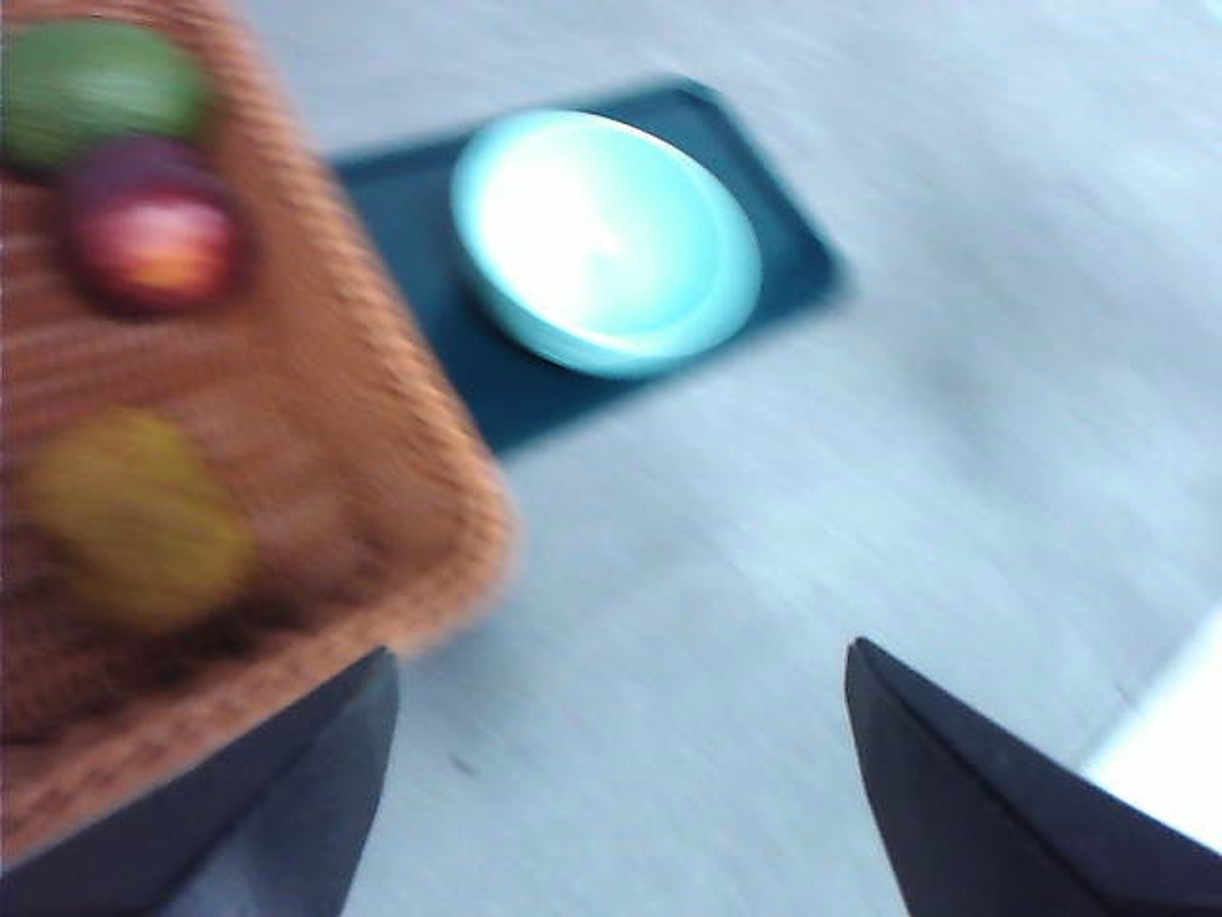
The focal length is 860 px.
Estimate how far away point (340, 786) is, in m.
0.102
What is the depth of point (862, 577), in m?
0.398
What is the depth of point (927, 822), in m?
0.096
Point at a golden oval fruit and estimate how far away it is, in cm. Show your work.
Position in the image: (144, 518)
Opposite edges: (82, 420), (199, 620)
Size in pixels = sqrt((199 - 82)**2 + (620 - 420)**2) = 232 px
Actual size ~ 6.9 cm
Distance = focal length * actual size / size in pixels = 860 * 6.9 / 232 = 25.6 cm
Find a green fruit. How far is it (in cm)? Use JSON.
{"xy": [96, 81], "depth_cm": 30.4}
